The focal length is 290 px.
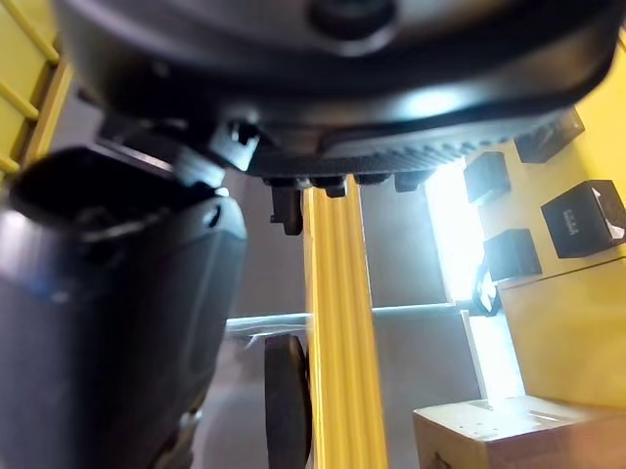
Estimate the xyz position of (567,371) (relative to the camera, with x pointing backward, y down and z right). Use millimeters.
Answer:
(-571, 253, 479)

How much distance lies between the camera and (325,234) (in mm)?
227

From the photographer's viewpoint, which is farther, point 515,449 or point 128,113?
point 515,449

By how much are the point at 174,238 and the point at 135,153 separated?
1.6cm

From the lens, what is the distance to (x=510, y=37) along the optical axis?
1.65 inches

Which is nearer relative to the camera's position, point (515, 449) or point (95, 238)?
point (95, 238)

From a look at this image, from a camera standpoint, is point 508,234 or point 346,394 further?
point 508,234

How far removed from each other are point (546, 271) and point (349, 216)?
594 mm

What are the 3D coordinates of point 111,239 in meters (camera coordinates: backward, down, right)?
(-0.038, 0.000, -0.027)

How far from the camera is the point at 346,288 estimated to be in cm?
21.8

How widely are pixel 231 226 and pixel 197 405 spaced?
0.038 m

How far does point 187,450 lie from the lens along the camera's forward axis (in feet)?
0.213

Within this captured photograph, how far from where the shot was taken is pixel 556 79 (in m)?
0.046

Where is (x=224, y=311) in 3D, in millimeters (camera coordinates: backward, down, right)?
(-65, 15, -21)

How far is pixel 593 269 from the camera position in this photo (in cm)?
52.1

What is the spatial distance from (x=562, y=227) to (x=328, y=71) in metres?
0.655

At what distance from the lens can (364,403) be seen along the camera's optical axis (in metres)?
0.200

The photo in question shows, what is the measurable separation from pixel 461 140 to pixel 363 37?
3.0cm

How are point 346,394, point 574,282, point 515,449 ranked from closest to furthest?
point 346,394, point 515,449, point 574,282

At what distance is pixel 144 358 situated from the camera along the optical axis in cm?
4.6

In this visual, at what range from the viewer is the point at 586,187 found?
48.4 cm

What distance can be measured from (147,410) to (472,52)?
0.076 m

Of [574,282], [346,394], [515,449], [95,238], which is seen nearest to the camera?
[95,238]
